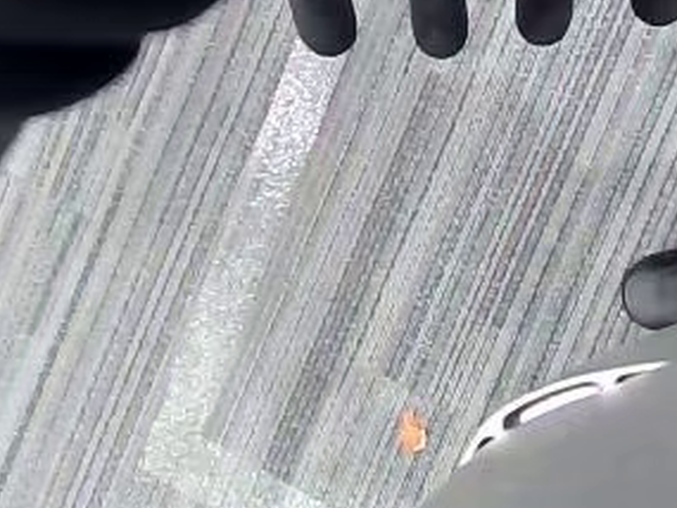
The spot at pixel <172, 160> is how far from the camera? The spot at pixel <172, 160> sits about 0.723m away.
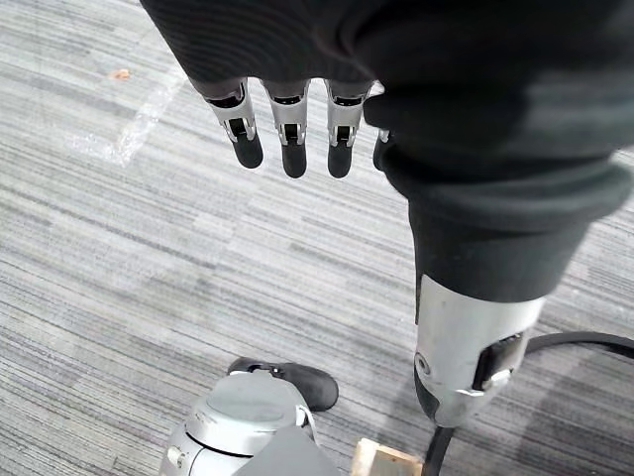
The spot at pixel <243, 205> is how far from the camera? The spot at pixel <243, 205> sits about 0.640m away.
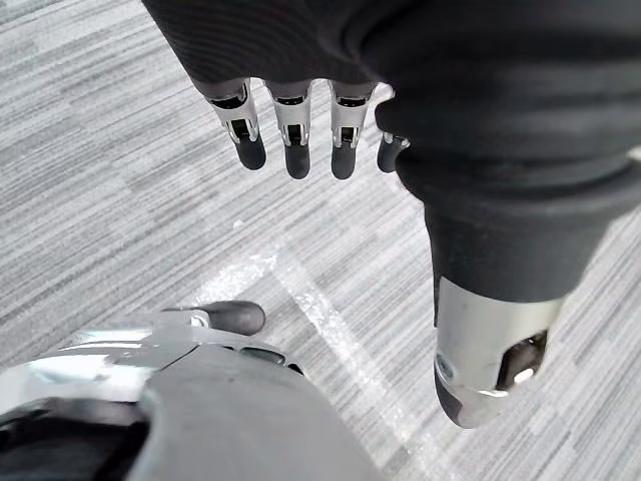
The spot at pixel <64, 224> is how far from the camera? The spot at pixel <64, 224> sits about 0.503m away.
